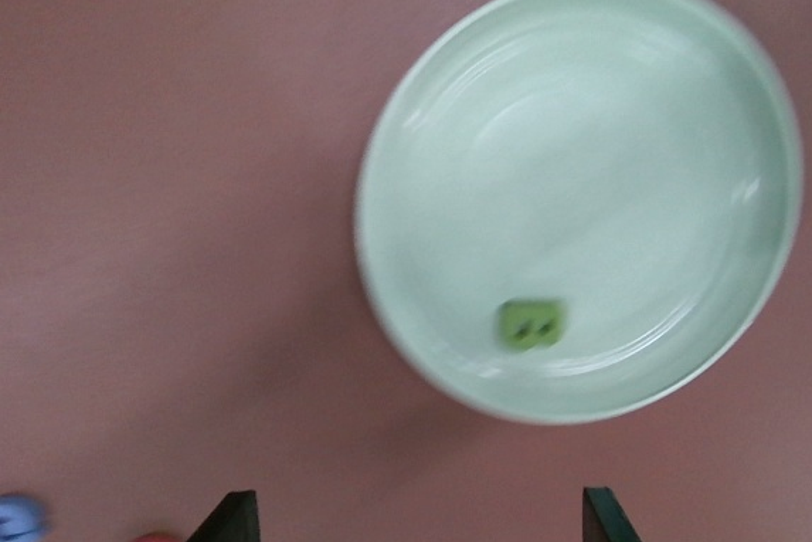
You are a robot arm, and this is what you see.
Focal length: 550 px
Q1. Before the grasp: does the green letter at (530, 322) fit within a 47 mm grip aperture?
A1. Yes

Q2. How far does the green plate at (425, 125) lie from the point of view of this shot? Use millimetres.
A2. 242 mm

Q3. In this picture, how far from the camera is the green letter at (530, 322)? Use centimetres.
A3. 27.3 cm

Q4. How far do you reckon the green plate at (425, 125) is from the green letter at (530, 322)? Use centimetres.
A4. 10.7 cm

